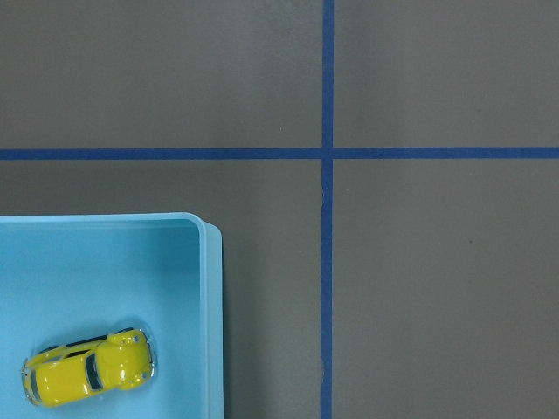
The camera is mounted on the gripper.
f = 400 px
What is the depth value of the spot at pixel (240, 204)? Roughly is fine.
=> 15 inches.
What's the 3D distance the spot at pixel (240, 204) to the spot at pixel (137, 27)? Roughly is fine.
=> 8 inches.
Compute the depth of the spot at pixel (118, 226) in camera coordinates. Roughly is fine.
=> 15 inches.
How far into the scene is the spot at pixel (43, 19), counting from the camera? Roughly is fine.
=> 15 inches.
